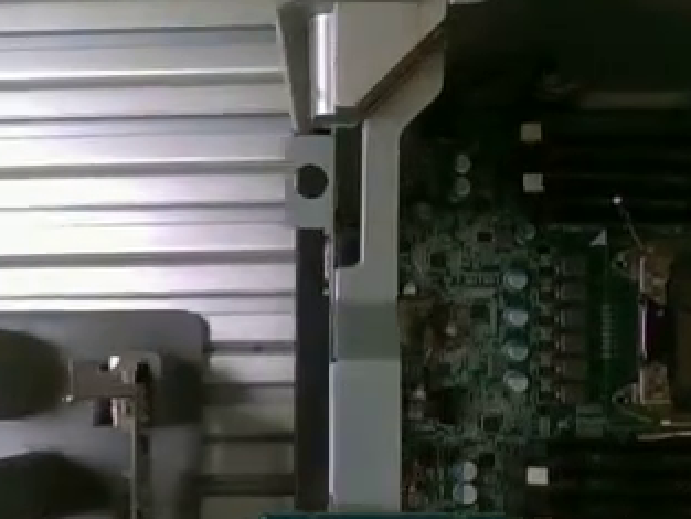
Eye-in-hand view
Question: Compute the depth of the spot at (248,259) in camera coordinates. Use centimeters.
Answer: roughly 38.2 centimeters

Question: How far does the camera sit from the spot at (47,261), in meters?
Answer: roughly 0.382 meters

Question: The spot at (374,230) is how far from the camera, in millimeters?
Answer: roughly 228 millimeters

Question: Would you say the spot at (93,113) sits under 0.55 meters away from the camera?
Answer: yes

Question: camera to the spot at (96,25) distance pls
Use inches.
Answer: roughly 15.7 inches

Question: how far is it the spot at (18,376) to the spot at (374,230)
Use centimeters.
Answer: roughly 20.2 centimeters

